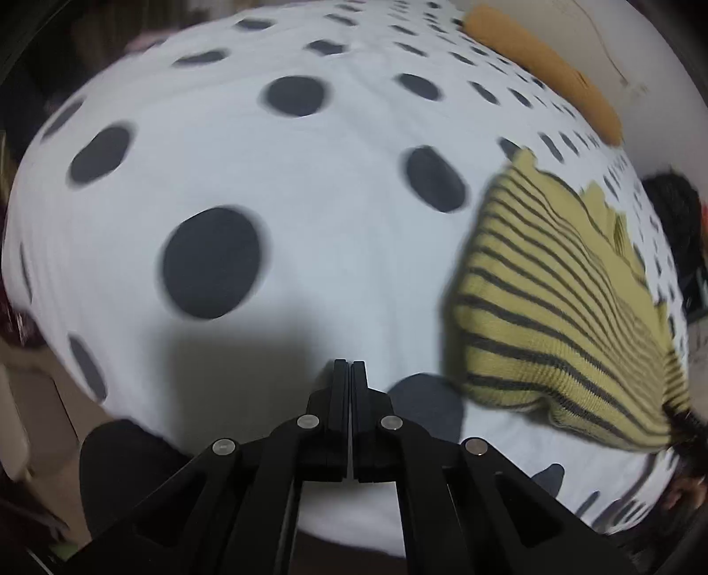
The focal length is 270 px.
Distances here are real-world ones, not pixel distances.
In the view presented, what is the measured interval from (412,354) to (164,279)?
5.40 inches

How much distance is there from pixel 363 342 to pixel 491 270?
0.092 m

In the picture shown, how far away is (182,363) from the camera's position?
0.111 meters

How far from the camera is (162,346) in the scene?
0.359ft

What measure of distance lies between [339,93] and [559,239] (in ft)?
0.757

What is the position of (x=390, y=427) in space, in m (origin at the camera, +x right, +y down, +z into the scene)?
(0.012, 0.039, 0.073)

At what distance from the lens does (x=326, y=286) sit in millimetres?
138

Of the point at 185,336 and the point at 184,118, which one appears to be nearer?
the point at 185,336

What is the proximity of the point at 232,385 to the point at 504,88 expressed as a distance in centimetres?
58.5

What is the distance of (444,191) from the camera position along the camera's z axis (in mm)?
180

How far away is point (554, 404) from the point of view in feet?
0.429

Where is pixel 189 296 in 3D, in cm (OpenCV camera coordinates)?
(-8.0, 0.0, 11.9)

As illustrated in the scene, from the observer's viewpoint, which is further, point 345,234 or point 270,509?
point 345,234

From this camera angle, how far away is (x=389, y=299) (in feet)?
0.475

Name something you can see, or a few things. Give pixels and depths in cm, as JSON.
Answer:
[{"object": "sweater", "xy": [562, 309], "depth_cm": 16.2}]

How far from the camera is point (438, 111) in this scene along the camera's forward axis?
8.30 inches

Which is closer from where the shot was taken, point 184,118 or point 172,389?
point 172,389

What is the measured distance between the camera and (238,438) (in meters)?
0.108
